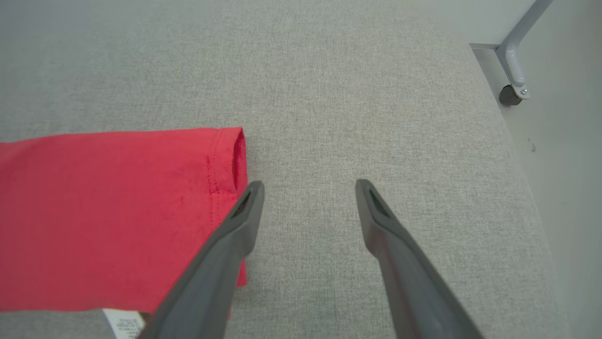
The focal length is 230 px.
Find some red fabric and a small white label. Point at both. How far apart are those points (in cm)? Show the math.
Red fabric: pixel (118, 198), depth ≈ 15.1 cm
Small white label: pixel (126, 321), depth ≈ 14.3 cm
Gap in the image plane ≈ 7.9 cm
Depth gap = 15.1 − 14.3 = 0.8 cm
Straight-line distance = √(gap in the image plane² + depth gap²) = √(7.9² + 0.8²) = 7.9 cm
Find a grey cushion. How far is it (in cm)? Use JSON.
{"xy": [348, 83], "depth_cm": 22.6}
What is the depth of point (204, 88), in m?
0.213
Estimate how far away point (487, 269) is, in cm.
16.1
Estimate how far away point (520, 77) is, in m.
0.647
